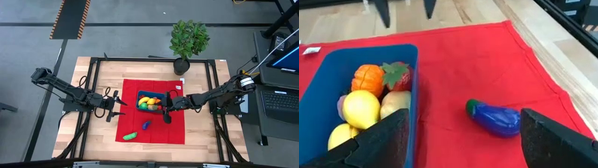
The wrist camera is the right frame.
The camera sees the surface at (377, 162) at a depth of seven centimetres.
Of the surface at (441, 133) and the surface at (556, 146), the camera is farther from the surface at (441, 133).
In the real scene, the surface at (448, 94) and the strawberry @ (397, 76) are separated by nine centimetres, point to point.
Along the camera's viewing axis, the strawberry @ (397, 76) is twenty-nine centimetres out.
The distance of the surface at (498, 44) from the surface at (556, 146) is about thirty-eight centimetres.
